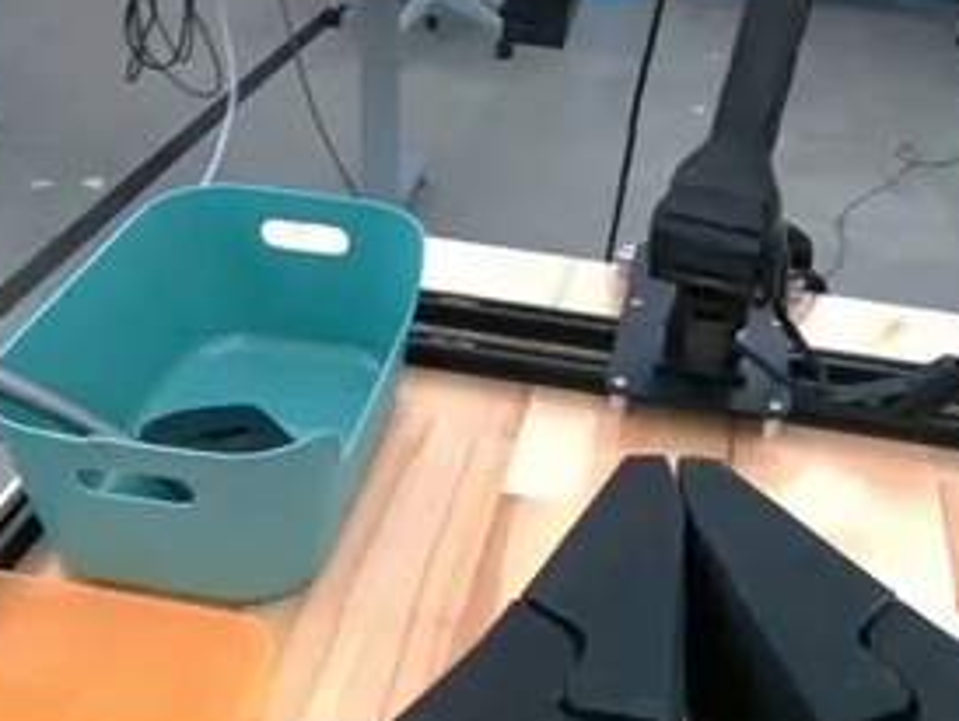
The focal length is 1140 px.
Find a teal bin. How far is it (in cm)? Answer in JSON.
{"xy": [239, 306], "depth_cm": 80.5}
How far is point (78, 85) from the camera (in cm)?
331.7
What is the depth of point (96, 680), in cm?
55.4
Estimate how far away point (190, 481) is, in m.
0.548
